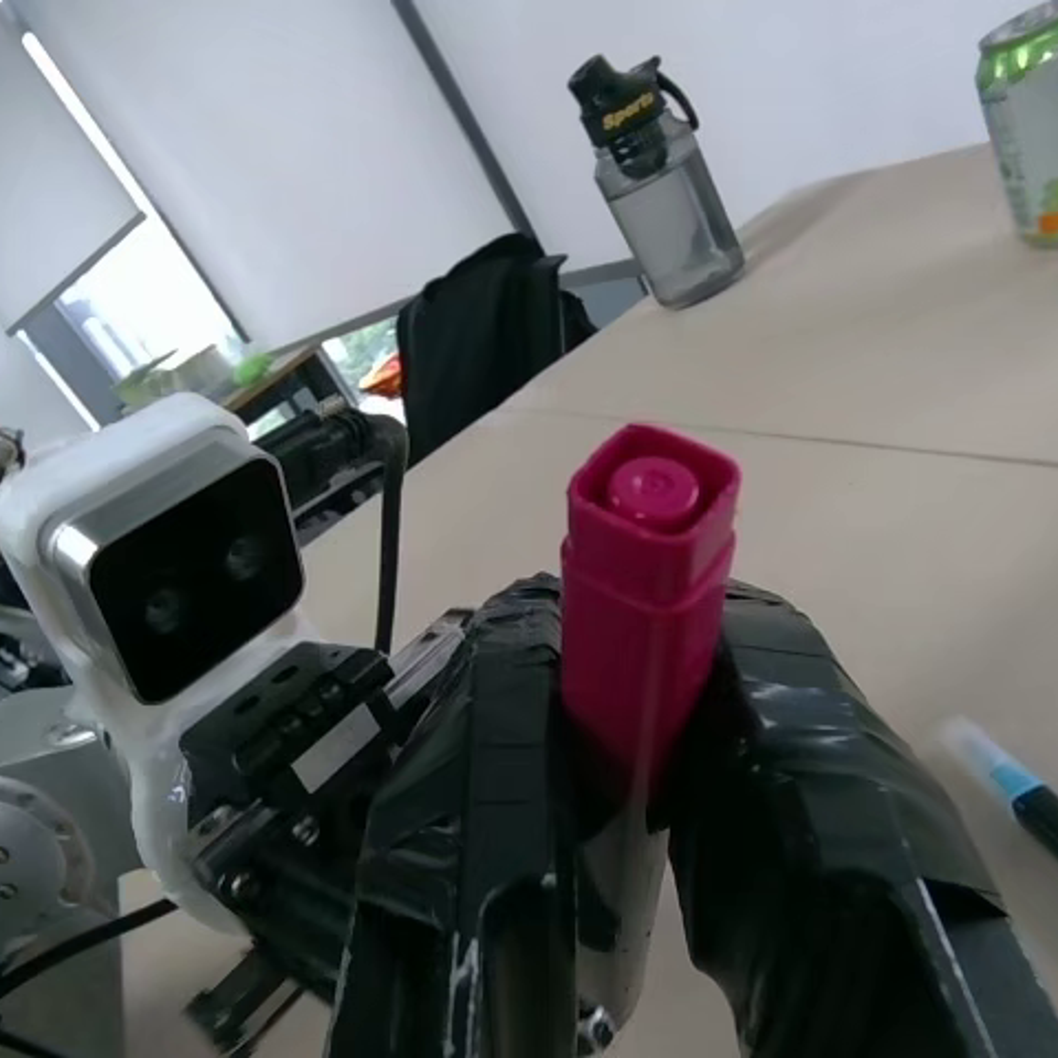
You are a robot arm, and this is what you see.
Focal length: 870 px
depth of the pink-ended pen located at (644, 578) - 6 centimetres
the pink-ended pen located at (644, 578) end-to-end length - 3 centimetres
